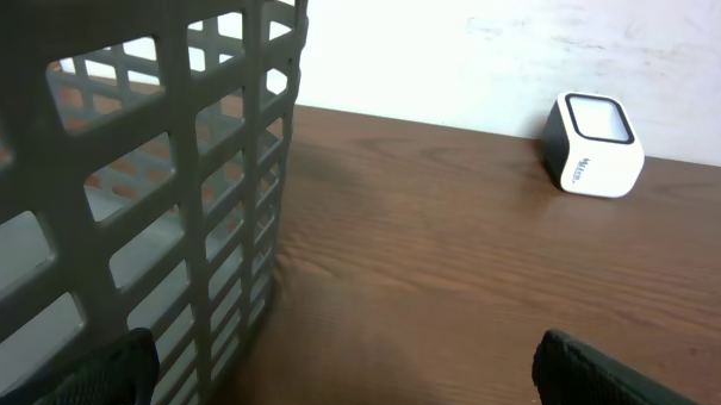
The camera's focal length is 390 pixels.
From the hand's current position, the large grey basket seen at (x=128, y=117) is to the left.
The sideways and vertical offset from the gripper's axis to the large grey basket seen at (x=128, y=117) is 0.052 m left and 0.052 m up.
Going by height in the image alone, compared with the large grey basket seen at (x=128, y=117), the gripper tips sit lower.
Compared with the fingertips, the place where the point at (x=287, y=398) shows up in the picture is lower.
